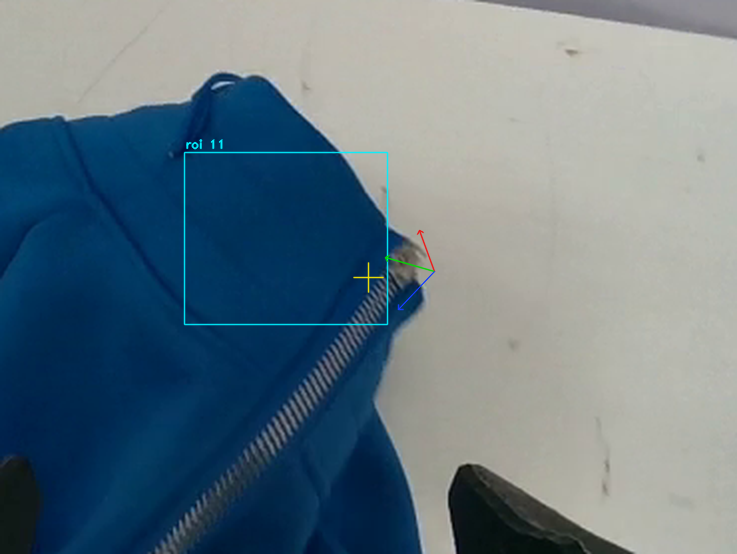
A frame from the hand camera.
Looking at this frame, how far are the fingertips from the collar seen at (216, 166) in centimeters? My estimate: 15.0 centimeters.
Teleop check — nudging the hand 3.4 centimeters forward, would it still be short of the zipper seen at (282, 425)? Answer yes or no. Yes
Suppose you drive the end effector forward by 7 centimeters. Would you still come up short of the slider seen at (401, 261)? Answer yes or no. Yes
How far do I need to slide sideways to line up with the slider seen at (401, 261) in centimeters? Best guess: 4.6 centimeters right.
